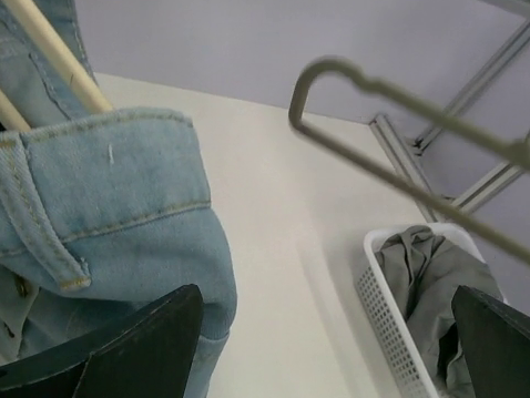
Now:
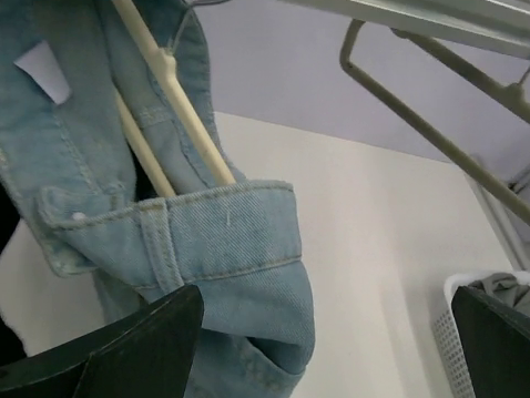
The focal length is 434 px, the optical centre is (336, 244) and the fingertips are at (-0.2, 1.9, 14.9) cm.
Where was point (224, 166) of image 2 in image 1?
[100, 95]
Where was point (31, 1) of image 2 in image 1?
out of view
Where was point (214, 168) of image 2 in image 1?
[86, 96]
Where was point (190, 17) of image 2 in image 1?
out of view
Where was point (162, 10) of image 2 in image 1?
out of view
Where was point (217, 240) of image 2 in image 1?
[100, 183]
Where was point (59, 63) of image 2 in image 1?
out of view
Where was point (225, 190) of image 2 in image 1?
[103, 119]
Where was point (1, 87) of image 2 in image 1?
out of view
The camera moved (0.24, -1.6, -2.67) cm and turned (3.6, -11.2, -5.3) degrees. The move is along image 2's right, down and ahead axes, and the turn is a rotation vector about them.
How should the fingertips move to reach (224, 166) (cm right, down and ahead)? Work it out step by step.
Match in image 1: (100, 95)
Lens distortion: small
Without the rotation = (100, 95) rotated by (-3.6, 11.2, 5.3) degrees = (216, 120)
Shift in y = 120 - 166 = -46 px
Pixels from centre = 120 - 244 = -124 px
Depth = (focal length * move down - pixels from centre * move ahead) / shift = (434 * (-1.6) - (-124) * (-2.67)) / (-46) = (-694.4 - 331.08) / (-46) = -1025.48 / (-46) = 22.3 cm
Right of the camera = (x - centre x) * depth / focal length = (224 - 336) * 22.3 / 434 = -5.8 cm
Down from the camera = (y - centre y) * depth / focal length = (166 - 244) * 22.3 / 434 = -4.0 cm
Offset = (right, down, depth) - fingertips = (-5.8, -4.0, 22.3) - (-0.2, 1.9, 14.9) = (-5.6, -5.9, 7.4) cm
Between the fingers? no
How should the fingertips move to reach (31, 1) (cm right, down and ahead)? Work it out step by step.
Match in image 1: out of view, so can't triangulate
Estimated depth ~ 23.0 cm
Right of the camera ~ -16.4 cm
Down from the camera ~ -13.1 cm
Offset = (right, down, depth) - fingertips = (-16.4, -13.1, 23.0) - (-0.2, 1.9, 14.9) = (-16.2, -15.0, 8.1) cm
Between the fingers? no
